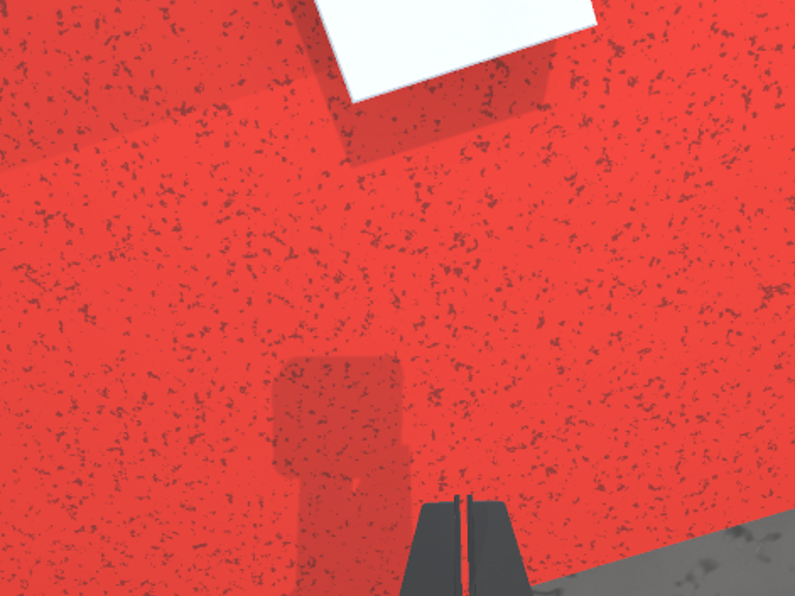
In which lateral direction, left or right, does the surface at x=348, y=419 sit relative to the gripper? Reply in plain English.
Relative to the gripper, the surface at x=348, y=419 is on the left.
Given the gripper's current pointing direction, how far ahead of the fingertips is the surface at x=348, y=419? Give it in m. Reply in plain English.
For the fingertips to be even with the surface at x=348, y=419, the arm must advance 0.156 meters.
